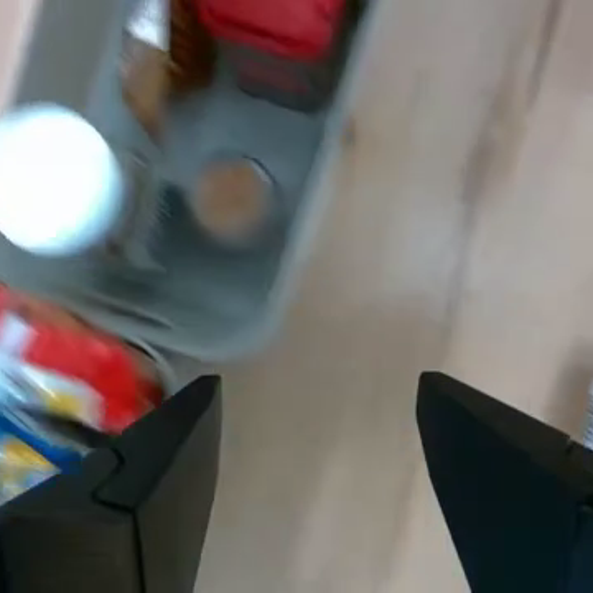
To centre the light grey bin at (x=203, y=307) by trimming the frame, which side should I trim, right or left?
right
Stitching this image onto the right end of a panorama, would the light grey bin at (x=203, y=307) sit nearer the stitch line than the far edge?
yes
